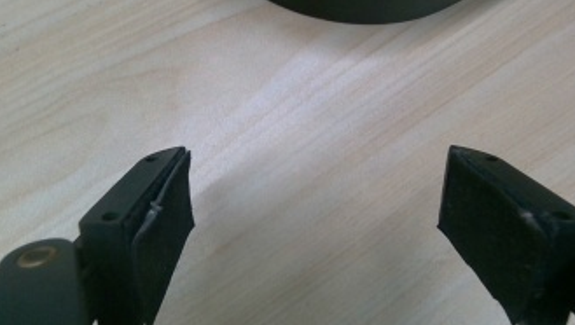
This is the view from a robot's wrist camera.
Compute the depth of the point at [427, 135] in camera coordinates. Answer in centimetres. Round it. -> 14 centimetres from the camera.
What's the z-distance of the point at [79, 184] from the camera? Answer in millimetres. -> That's 127 millimetres.
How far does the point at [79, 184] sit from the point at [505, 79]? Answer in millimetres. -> Approximately 161 millimetres.
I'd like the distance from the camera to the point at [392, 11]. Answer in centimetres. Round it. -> Somewhere near 14 centimetres.
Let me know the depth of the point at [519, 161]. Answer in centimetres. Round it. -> 14 centimetres, roughly.
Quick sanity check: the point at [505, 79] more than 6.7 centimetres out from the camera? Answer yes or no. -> Yes.
